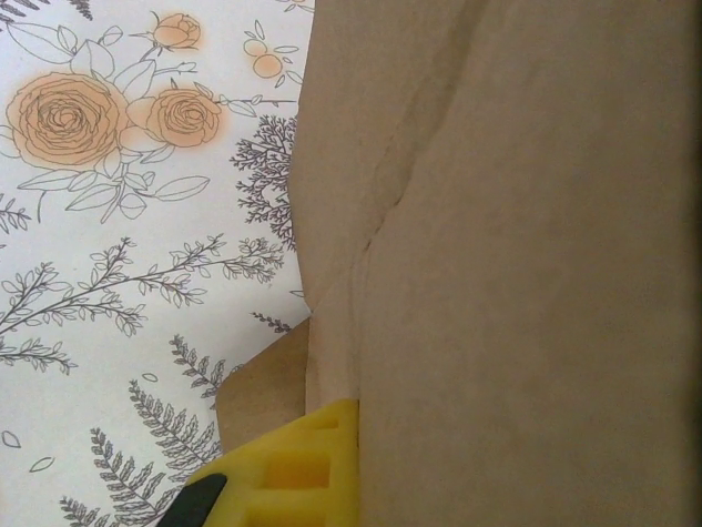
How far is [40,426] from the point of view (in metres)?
0.137

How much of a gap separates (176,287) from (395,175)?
110mm

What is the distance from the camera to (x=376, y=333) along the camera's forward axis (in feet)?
0.263

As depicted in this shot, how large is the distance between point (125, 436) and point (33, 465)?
1.04 inches

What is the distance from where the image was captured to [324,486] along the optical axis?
0.061 meters

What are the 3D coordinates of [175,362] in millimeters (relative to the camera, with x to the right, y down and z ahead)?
(-61, 34, 151)

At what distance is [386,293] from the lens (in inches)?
3.06

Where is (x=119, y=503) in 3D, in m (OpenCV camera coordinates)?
(-0.074, 0.076, 0.137)

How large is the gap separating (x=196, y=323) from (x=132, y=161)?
0.219 feet

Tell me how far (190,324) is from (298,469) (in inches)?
3.87

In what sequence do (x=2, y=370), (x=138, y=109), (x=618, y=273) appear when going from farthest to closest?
1. (x=138, y=109)
2. (x=2, y=370)
3. (x=618, y=273)

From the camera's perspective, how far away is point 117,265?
15.4 centimetres

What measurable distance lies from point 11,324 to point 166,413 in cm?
5.8

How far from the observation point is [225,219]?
0.546 ft

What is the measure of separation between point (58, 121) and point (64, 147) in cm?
1.1

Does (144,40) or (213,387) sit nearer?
(213,387)

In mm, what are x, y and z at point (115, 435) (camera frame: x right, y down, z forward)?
(-77, 56, 141)

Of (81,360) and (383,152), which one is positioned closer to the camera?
(383,152)

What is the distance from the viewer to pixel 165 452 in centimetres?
14.3

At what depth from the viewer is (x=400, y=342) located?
0.069 m

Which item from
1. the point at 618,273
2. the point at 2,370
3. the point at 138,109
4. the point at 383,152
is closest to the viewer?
the point at 618,273

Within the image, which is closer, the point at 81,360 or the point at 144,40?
the point at 81,360

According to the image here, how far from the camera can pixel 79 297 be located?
0.486ft
